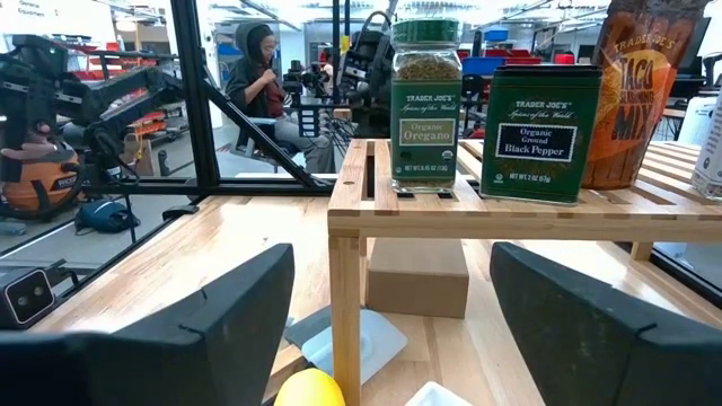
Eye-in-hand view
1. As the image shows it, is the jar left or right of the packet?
left
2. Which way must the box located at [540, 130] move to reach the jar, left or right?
left
